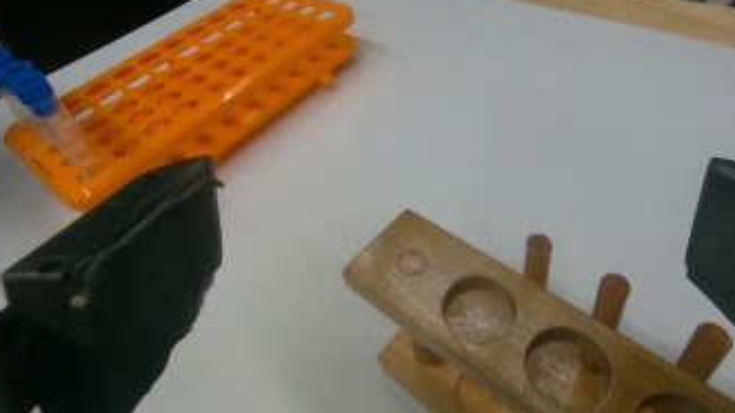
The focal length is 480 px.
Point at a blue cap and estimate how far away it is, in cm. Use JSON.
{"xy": [32, 89], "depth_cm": 24.2}
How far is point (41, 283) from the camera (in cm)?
5.4
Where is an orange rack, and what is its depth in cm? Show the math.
Location: (180, 103)
Endpoints: (43, 181), (349, 11)
Apparent size = √((349 - 43)² + (181 - 11)²) = 350 px
Real size ≈ 23.9 cm
Distance from the camera = focal length · real size / apparent size = 480 · 23.9 / 350 = 32.8 cm
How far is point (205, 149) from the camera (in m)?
0.330
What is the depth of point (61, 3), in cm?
93.2
